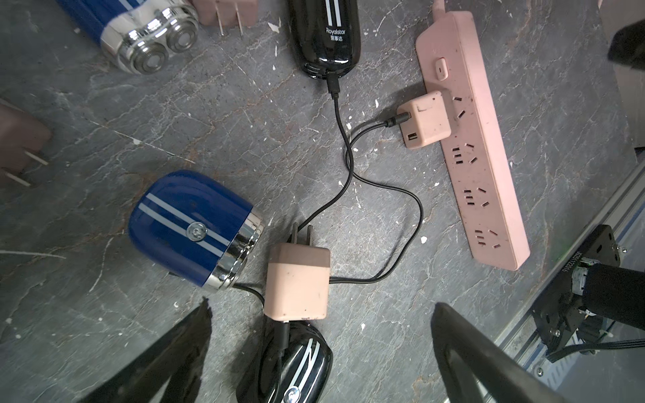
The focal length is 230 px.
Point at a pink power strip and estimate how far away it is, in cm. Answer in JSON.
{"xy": [448, 51], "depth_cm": 20.0}
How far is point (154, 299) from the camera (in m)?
0.15
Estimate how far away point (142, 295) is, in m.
0.15
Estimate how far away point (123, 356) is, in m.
0.14
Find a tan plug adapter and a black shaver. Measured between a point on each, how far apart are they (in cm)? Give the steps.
Tan plug adapter: at (299, 272), depth ≈ 14.9 cm
Black shaver: at (326, 27), depth ≈ 16.1 cm
Gap in the image plane ≈ 16.1 cm
Depth gap = 16.1 - 14.9 = 1.2 cm
Distance = sqrt(gap in the image plane^2 + depth gap^2) = sqrt(16.1^2 + 1.2^2) = 16.1 cm
